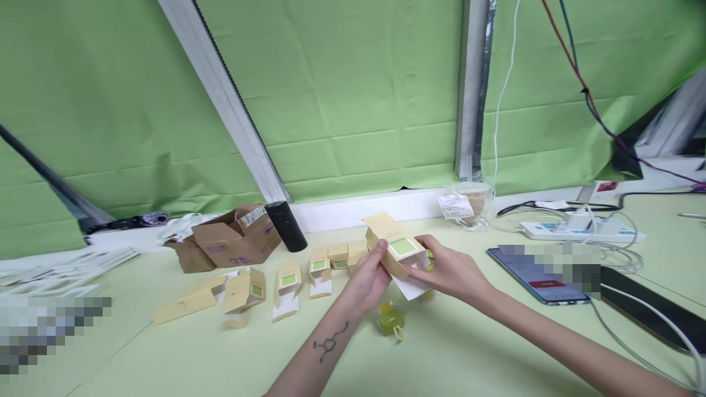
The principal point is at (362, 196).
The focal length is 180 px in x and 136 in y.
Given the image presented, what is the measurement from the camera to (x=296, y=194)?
76.1cm

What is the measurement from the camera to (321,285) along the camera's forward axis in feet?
1.392

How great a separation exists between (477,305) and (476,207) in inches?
17.29

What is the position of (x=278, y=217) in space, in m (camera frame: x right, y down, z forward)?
(-0.249, 0.082, 0.524)

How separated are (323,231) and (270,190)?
0.975ft

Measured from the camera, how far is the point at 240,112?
1.816ft

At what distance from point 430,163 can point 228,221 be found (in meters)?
0.802

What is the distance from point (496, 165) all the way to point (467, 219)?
262mm

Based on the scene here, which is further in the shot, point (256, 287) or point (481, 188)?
point (481, 188)

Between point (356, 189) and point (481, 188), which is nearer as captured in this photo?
point (481, 188)

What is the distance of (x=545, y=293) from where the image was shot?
1.078 ft

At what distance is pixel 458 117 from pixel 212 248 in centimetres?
96.1

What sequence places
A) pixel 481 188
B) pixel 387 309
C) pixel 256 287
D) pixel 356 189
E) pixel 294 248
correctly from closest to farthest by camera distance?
1. pixel 387 309
2. pixel 256 287
3. pixel 481 188
4. pixel 294 248
5. pixel 356 189

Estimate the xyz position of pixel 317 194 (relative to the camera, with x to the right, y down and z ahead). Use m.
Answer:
(-0.194, -0.014, 0.762)

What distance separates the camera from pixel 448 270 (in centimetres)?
23.1

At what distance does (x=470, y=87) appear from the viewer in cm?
53.4

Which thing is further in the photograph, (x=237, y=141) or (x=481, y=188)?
(x=237, y=141)

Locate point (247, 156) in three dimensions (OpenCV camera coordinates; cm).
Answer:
(-40.4, -18.5, 61.5)

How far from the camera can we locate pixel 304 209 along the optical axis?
0.654 meters

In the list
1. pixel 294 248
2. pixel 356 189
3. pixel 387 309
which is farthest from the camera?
pixel 356 189

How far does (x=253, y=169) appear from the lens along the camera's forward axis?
64.1 cm

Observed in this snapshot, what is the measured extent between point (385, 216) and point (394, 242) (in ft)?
0.219

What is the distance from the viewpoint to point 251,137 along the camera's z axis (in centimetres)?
59.1
